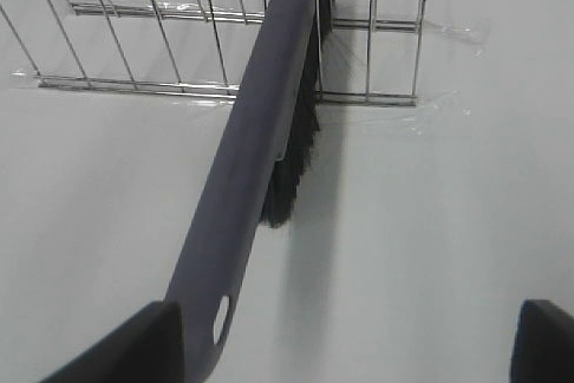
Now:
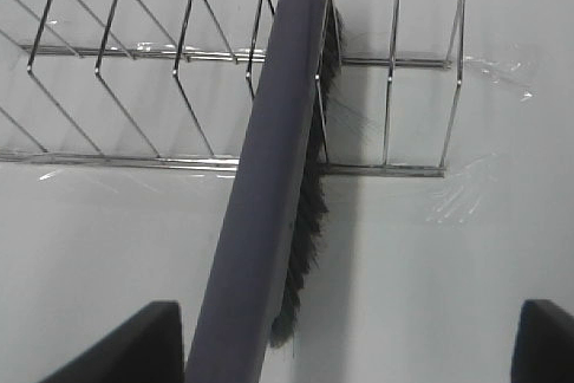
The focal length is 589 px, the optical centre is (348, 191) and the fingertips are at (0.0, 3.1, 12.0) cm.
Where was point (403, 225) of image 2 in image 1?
[382, 140]
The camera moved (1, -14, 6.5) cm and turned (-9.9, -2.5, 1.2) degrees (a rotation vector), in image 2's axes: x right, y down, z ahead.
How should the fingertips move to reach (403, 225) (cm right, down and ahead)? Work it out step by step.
Match in image 1: (382, 140)
Lens distortion: small
With the camera's turn undone = (382, 140) rotated by (9.9, 2.5, -1.2) degrees = (407, 33)
Disparity in y = 33 - 225 = -192 px
Pixels from centre = 33 - 191 = -158 px
Depth = (focal length * move down - pixels from centre * move ahead) / disparity = (589 * (-14) - (-158) * 6.5) / (-192) = (-8246 - (-1027)) / (-192) = -7219 / (-192) = 37.6 cm
Right of the camera = (x - centre x) * depth / focal length = (403 - 348) * 37.6 / 589 = 3.5 cm
Down from the camera = (y - centre y) * depth / focal length = (225 - 191) * 37.6 / 589 = 2.2 cm
Offset = (right, down, depth) - fingertips = (3.5, 2.2, 37.6) - (0.0, 3.1, 12.0) = (3.5, -0.9, 25.6) cm
Is that point where the fingertips would close? no
